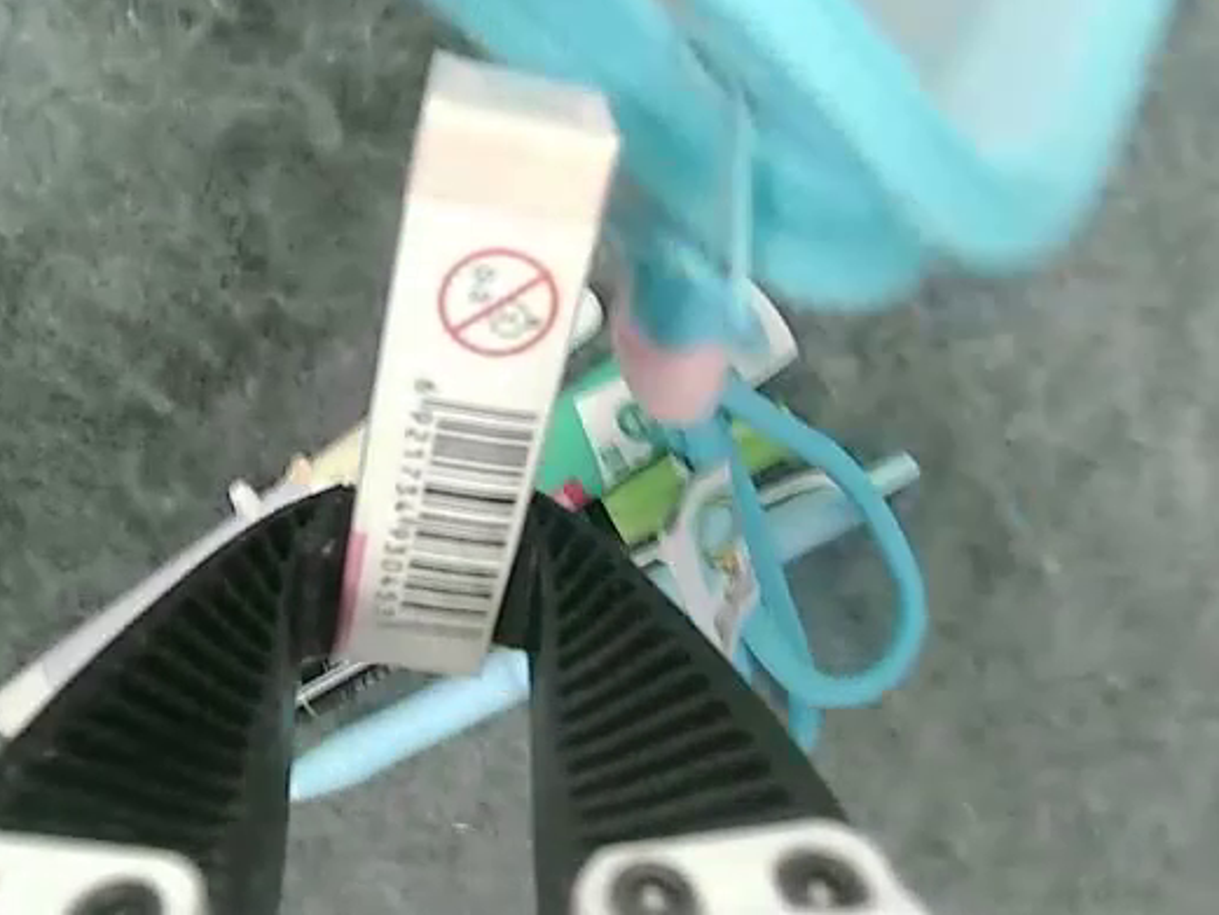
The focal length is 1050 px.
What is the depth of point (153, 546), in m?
0.21
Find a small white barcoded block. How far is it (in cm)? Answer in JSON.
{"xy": [476, 427], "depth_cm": 10.8}
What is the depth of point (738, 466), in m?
0.20
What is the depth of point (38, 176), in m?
0.20
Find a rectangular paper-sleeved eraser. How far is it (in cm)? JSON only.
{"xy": [508, 260], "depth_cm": 9.8}
